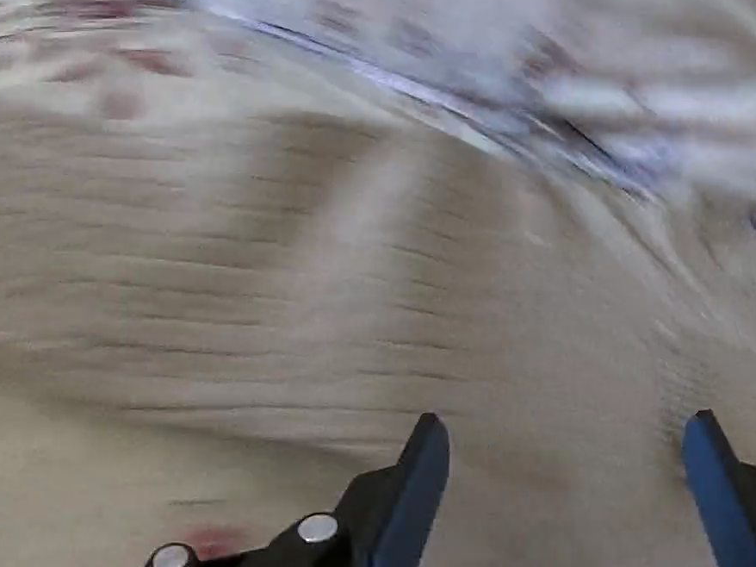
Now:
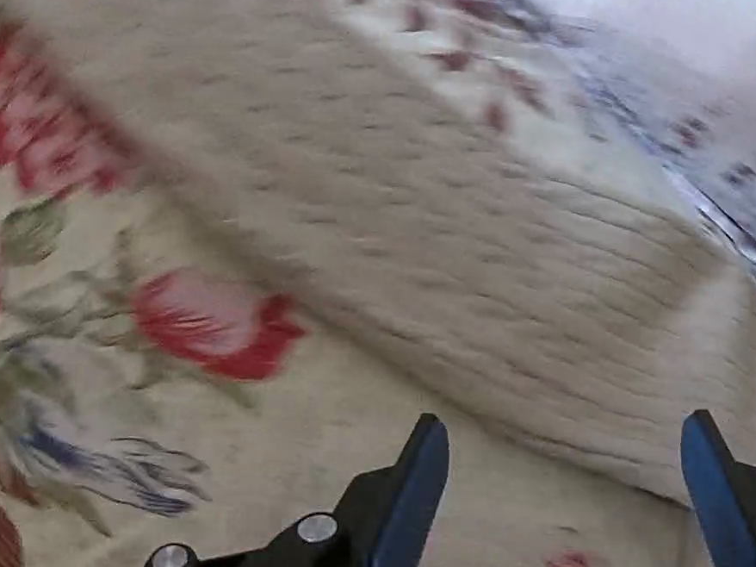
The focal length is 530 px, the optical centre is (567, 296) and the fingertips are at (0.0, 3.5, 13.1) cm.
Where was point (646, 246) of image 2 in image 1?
[270, 159]
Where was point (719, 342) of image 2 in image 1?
[389, 230]
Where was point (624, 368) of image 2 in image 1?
[248, 301]
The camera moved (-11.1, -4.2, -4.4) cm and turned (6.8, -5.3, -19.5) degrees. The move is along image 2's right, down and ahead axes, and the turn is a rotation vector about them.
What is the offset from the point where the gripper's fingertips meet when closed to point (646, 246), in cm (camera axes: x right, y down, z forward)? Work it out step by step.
In image 1: (270, 159)
Lens distortion: too large to triangulate
Depth ≈ 22.7 cm
Right of the camera = (x − centre x) × depth / focal length = (646 − 567) × 22.7 / 530 = 3.4 cm
Down from the camera = (y − centre y) × depth / focal length = (246 − 296) × 22.7 / 530 = -2.1 cm
Offset = (right, down, depth) − fingertips = (3.4, -2.1, 22.7) − (0.0, 3.5, 13.1) = (3.4, -5.6, 9.6) cm
Would closing now pinch that exact spot? no
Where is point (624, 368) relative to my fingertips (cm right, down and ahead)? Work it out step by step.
In image 1: (248, 301)
Lens distortion: too large to triangulate
Depth ≈ 20.7 cm
Right of the camera = (x − centre x) × depth / focal length = (624 − 567) × 20.7 / 530 = 2.2 cm
Down from the camera = (y − centre y) × depth / focal length = (368 − 296) × 20.7 / 530 = 2.8 cm
Offset = (right, down, depth) − fingertips = (2.2, 2.8, 20.7) − (0.0, 3.5, 13.1) = (2.2, -0.7, 7.6) cm
Would closing now pinch that exact spot? no
